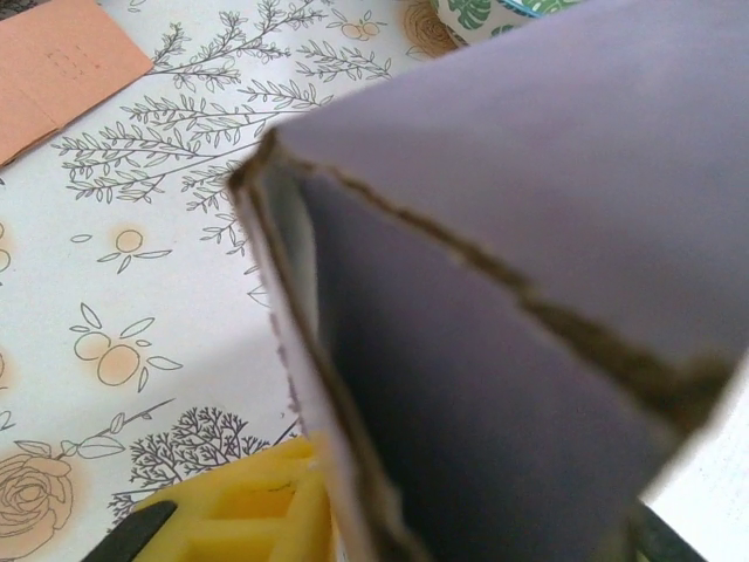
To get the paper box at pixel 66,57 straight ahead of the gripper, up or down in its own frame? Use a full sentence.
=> For pointing at the paper box at pixel 66,57, the required vertical shift in the tool frame is up.
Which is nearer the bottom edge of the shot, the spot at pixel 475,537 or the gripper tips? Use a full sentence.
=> The spot at pixel 475,537 is nearer the bottom of the shot than the gripper tips.
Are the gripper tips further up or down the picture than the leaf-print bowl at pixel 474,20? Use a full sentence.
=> In the picture, the gripper tips appear further down.
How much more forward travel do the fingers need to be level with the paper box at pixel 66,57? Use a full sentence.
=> In the gripper's forward direction, the gap from the tips to the paper box at pixel 66,57 measures 11.2cm.
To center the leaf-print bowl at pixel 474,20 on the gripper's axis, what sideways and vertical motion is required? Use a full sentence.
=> In the gripper frame, pointing the fingers straight at the leaf-print bowl at pixel 474,20 calls for a shift of 3.8cm to the right and 8.7cm up.
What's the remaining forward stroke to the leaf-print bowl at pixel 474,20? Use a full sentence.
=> The forward offset of the leaf-print bowl at pixel 474,20 from the gripper's fingertips along the gripper's axis is 14.8cm.
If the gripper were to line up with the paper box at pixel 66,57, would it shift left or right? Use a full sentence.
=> Relative to the end effector, the paper box at pixel 66,57 falls on the left.
